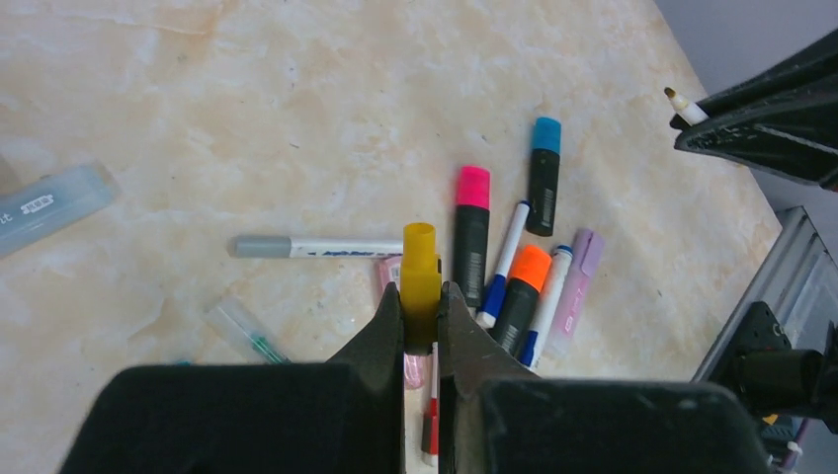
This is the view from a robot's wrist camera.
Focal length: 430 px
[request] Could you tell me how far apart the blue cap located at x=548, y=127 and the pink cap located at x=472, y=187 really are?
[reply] 10.7 cm.
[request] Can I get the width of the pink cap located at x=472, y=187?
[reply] 2.5 cm.
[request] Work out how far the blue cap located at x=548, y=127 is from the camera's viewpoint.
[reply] 37.4 cm.
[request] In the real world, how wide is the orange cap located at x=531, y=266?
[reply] 2.6 cm.
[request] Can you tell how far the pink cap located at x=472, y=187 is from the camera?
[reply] 32.0 cm.
